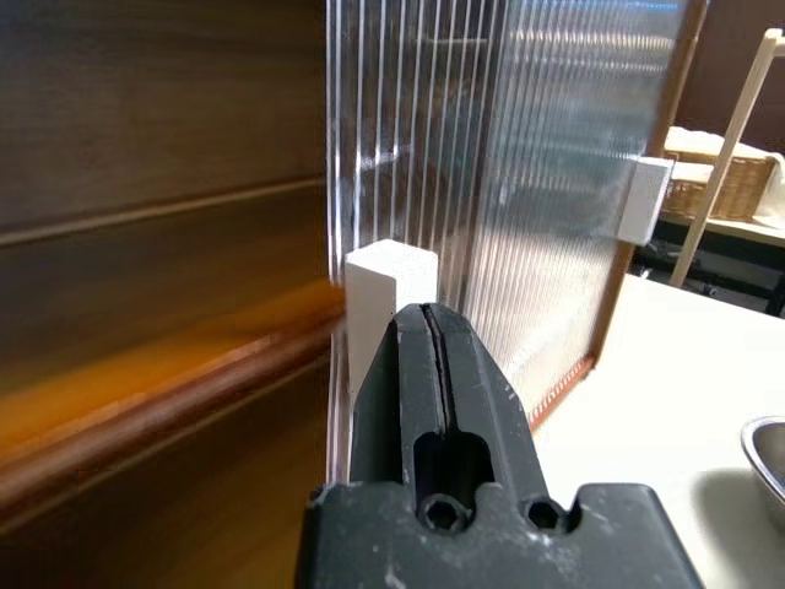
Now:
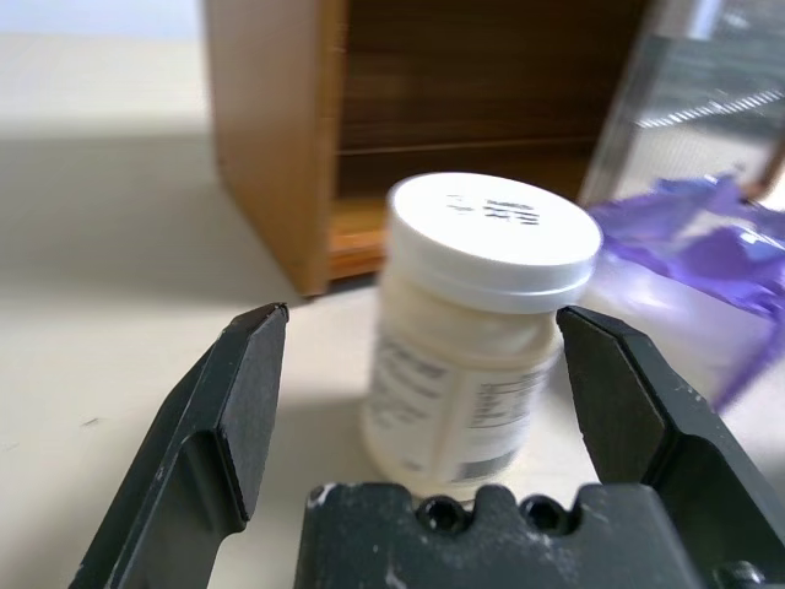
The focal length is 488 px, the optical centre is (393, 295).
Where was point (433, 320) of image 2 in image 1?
out of view
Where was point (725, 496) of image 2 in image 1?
on the gripper
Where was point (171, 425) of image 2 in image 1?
on the gripper
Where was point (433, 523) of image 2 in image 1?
on the gripper
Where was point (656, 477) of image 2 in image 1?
on the gripper
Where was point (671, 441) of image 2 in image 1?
on the gripper
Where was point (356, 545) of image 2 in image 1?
on the gripper
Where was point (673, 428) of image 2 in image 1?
on the gripper
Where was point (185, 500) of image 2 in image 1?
on the gripper
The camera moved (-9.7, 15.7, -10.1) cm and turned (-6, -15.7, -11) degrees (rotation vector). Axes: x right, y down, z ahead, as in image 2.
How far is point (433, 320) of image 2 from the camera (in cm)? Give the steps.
Same point in image 1: out of view, so can't triangulate
Estimated depth ~ 12.1 cm
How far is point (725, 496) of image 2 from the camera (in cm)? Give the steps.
Same point in image 1: it moves with the camera, so can't triangulate
Estimated depth ~ 6.5 cm
